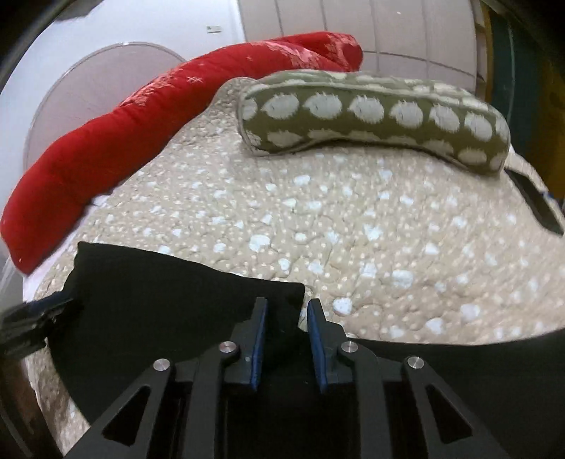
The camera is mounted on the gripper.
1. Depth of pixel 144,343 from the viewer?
Maybe 11.5 centimeters.
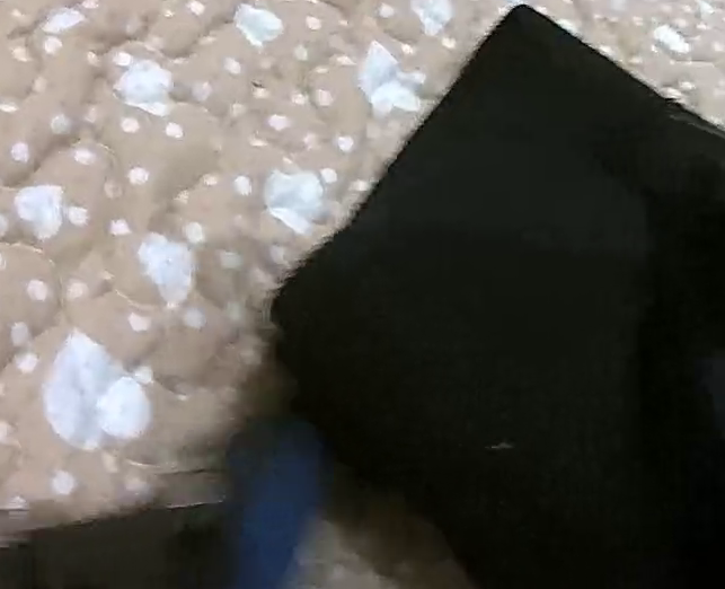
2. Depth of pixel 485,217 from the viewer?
Maybe 13.3 centimeters.
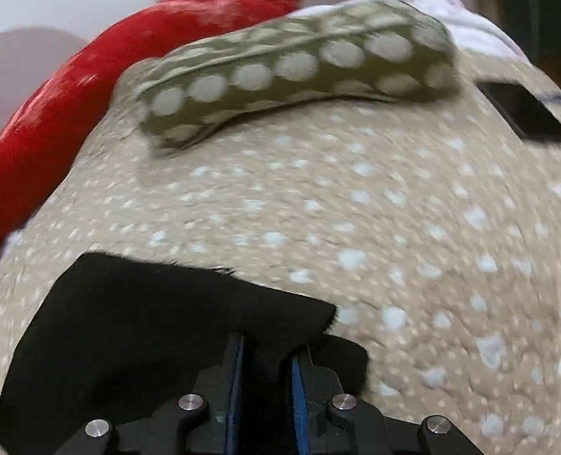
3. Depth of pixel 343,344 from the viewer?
Maybe 12.7 centimeters.
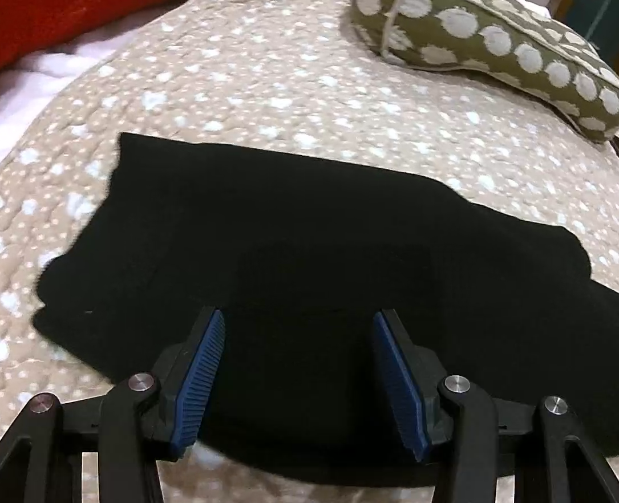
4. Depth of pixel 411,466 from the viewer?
Maybe 12.5 centimeters.
